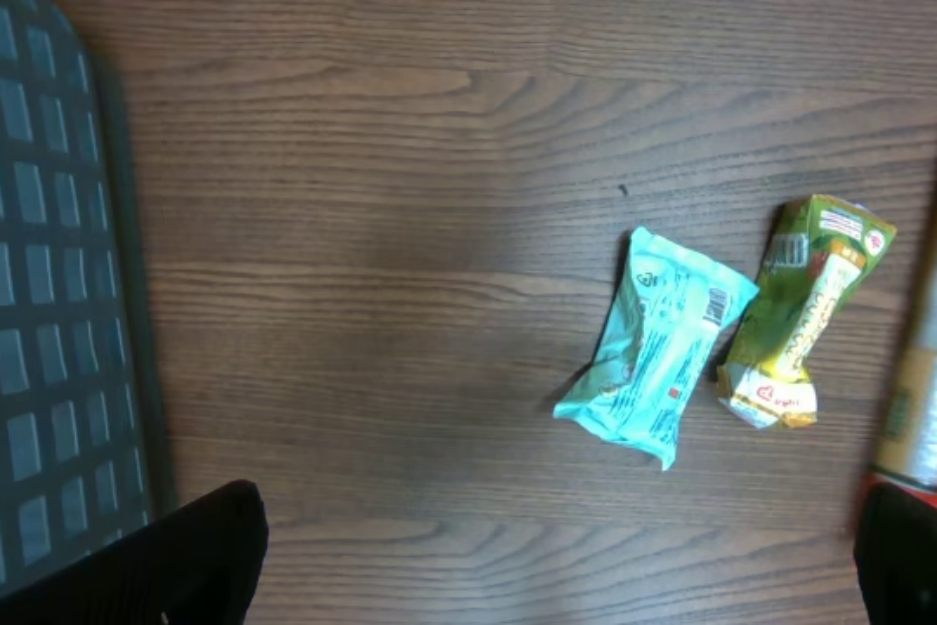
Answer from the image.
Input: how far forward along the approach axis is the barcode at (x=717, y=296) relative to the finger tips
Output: Approx. 23.0 centimetres.
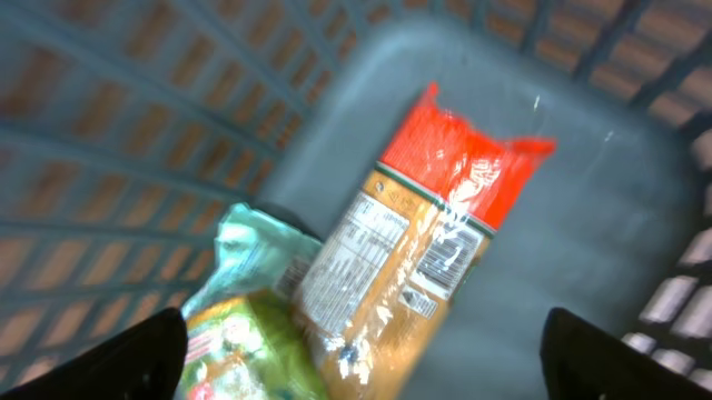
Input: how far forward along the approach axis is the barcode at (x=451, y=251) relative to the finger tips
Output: Approx. 10.4 centimetres.
